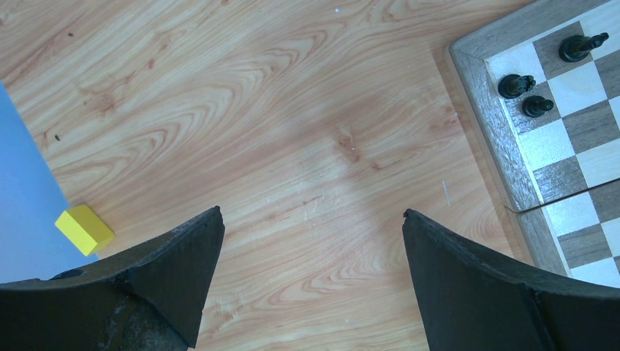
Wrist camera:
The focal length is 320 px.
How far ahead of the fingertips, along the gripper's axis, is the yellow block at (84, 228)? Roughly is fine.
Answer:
0.09 metres.
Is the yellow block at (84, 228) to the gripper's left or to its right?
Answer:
Left.
